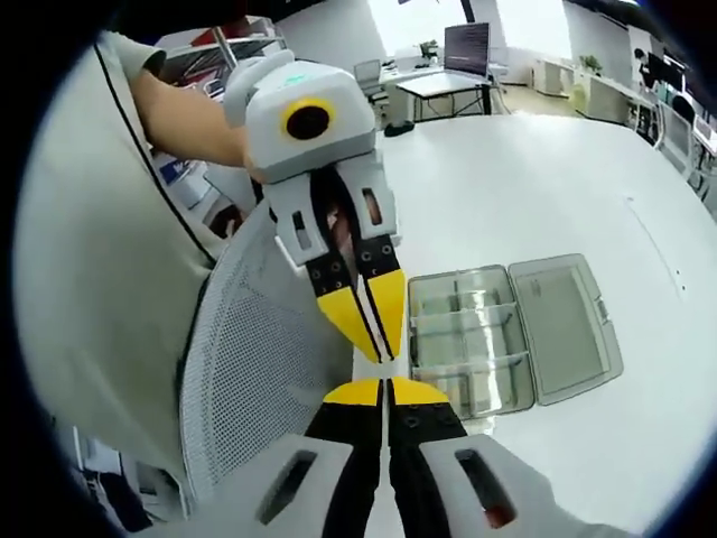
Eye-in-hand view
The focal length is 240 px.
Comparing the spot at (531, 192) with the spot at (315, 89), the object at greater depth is the spot at (531, 192).
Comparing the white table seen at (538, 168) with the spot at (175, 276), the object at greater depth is the white table seen at (538, 168).
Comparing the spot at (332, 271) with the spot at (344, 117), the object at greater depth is the spot at (332, 271).
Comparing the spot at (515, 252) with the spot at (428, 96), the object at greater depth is the spot at (428, 96).
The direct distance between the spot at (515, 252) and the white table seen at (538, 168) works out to 0.263 m.
